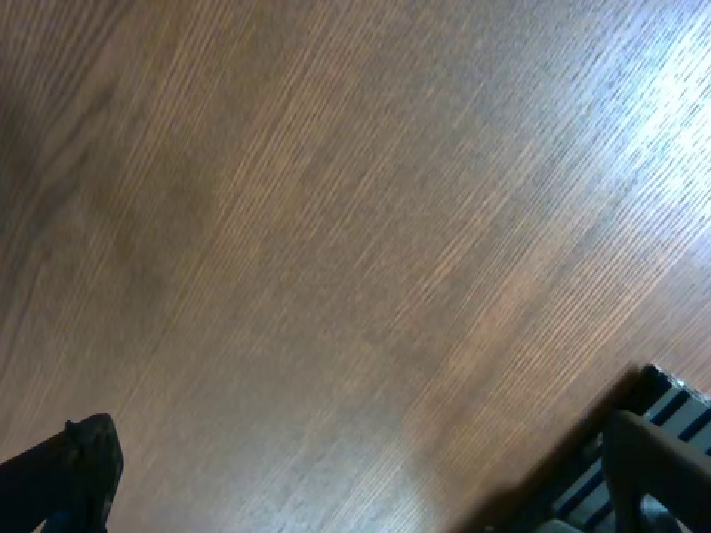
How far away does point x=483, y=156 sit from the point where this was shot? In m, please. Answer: 0.232 m
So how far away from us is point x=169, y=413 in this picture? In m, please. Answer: 0.292 m
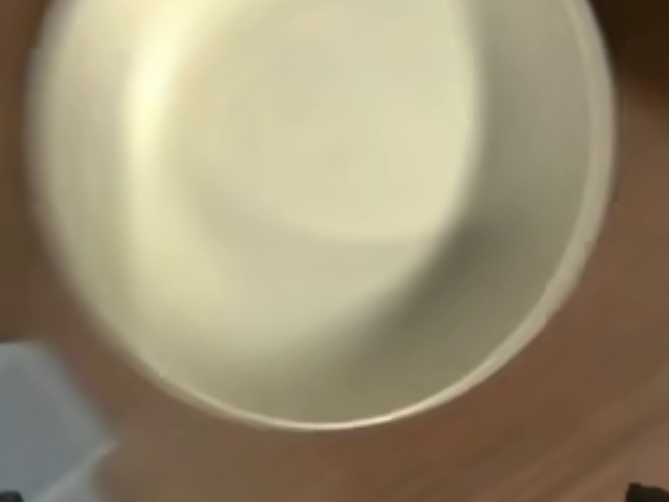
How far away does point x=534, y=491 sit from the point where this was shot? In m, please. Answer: 0.306 m
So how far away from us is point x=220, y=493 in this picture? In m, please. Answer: 0.345 m
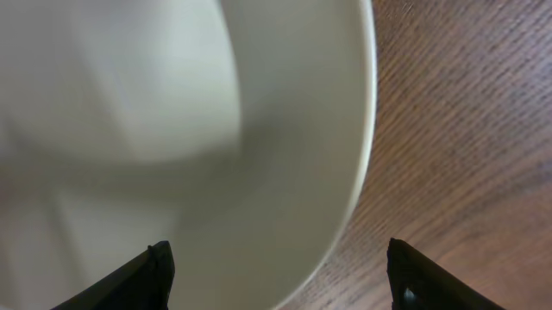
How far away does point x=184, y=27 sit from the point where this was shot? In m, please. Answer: 0.108 m
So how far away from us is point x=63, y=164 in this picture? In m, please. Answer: 0.146 m
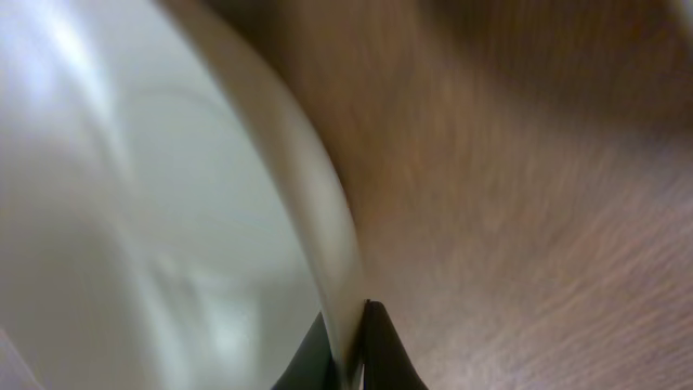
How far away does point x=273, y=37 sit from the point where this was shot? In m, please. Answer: 0.108 m
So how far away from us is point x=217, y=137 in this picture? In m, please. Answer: 0.124 m
